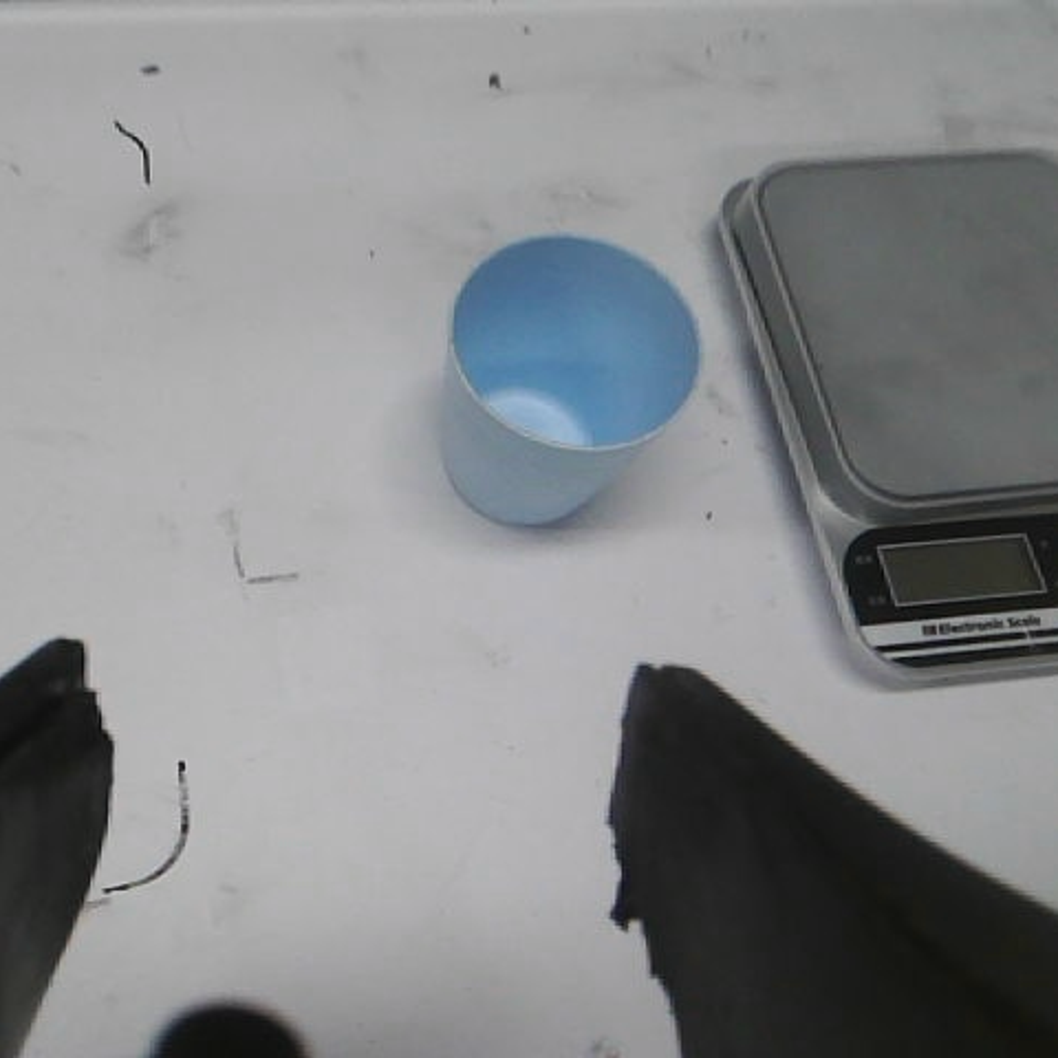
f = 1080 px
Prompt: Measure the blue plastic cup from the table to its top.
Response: 78 mm.

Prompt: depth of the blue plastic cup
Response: 378 mm.

